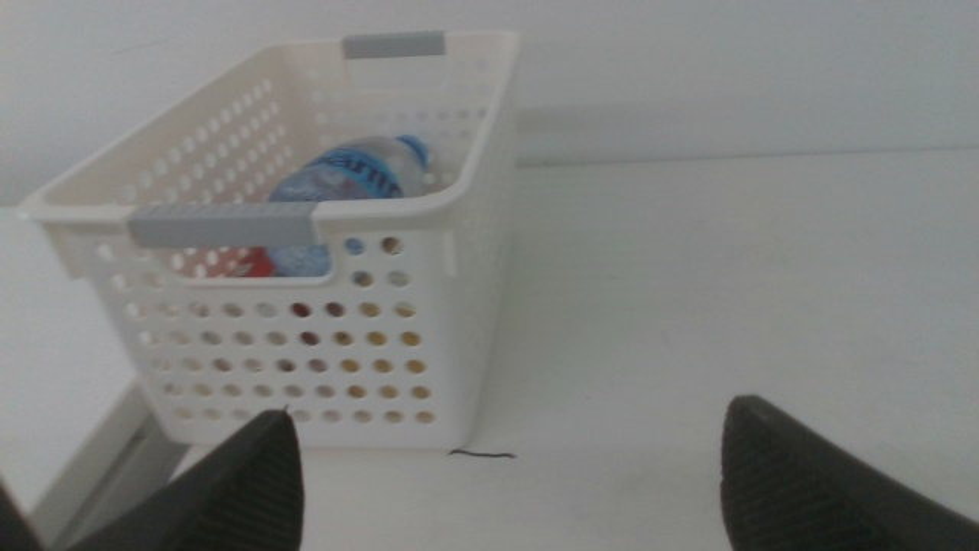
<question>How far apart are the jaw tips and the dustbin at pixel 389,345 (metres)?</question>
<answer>The fingertips are 0.180 metres from the dustbin at pixel 389,345.</answer>
